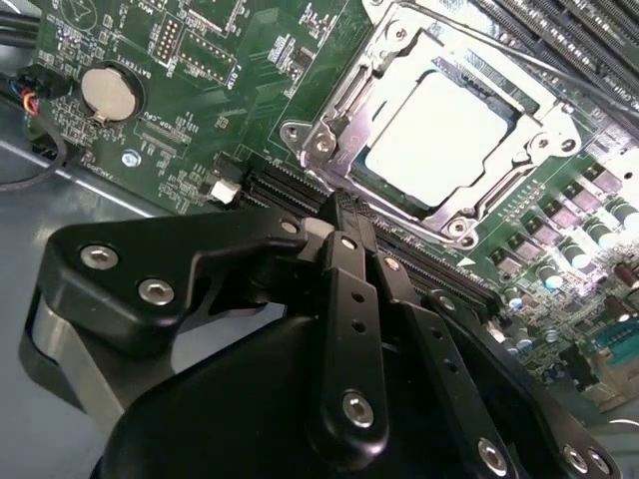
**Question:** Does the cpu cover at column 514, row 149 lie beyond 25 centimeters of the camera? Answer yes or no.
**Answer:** No.

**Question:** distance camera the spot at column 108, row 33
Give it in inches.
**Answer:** 5.5 inches.

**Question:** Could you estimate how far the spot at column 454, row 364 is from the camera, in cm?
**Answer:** 8.5 centimeters.

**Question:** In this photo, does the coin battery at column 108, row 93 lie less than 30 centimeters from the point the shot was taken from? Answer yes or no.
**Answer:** Yes.

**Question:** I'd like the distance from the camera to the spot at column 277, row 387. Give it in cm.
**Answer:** 6.8 centimeters.

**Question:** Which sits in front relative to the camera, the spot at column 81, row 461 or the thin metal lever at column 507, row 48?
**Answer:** The thin metal lever at column 507, row 48.

